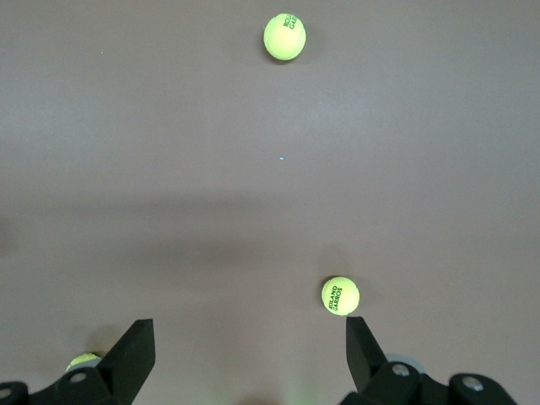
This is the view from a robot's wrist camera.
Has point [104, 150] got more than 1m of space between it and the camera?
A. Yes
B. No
B
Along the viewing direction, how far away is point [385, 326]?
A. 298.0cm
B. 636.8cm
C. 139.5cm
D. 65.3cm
D
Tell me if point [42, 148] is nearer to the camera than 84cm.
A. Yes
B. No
A
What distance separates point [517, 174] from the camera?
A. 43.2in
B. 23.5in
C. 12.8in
B
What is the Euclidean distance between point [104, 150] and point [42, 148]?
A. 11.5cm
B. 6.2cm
A
